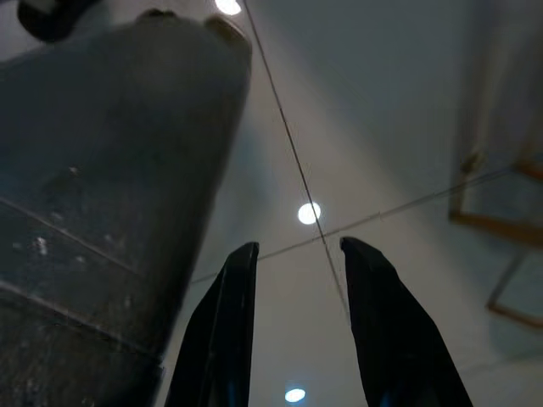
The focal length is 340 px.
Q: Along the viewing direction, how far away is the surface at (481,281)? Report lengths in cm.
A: About 79.9 cm.
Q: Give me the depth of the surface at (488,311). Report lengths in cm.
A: About 82.4 cm.
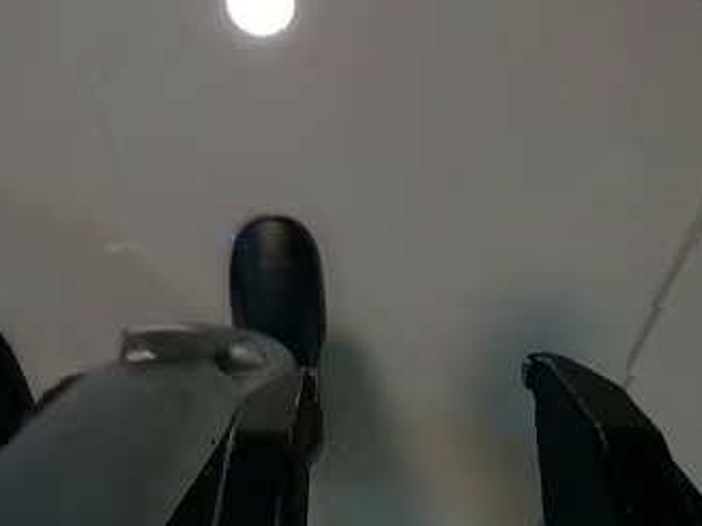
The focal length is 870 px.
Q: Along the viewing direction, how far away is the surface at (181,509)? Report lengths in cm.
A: About 8.4 cm.
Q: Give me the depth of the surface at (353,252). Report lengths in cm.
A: About 66.3 cm.
